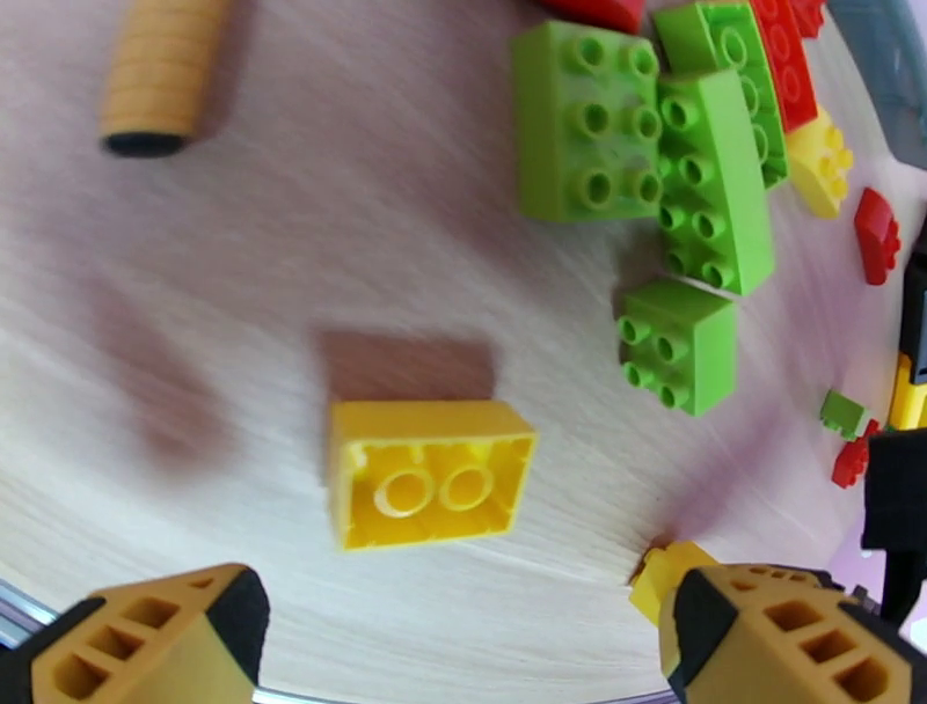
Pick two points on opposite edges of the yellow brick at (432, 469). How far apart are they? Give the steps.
Physical span ≈ 3.5 cm
Opposite edges: (432, 402), (434, 541)
Span in pixels = √((434 − 432)² + (541 − 402)²) = 139 px
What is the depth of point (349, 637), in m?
0.151
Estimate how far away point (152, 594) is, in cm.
6.7
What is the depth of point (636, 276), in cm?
14.3
